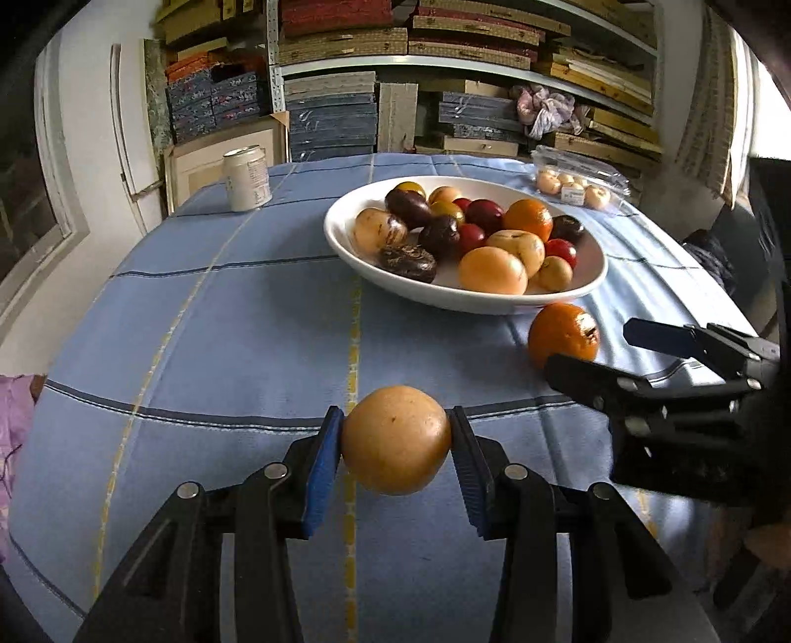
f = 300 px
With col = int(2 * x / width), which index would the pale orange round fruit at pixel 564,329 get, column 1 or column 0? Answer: Column 1.
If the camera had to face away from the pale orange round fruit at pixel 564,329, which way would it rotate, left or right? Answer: Left.
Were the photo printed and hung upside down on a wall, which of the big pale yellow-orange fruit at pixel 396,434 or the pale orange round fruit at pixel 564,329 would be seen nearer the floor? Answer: The pale orange round fruit.
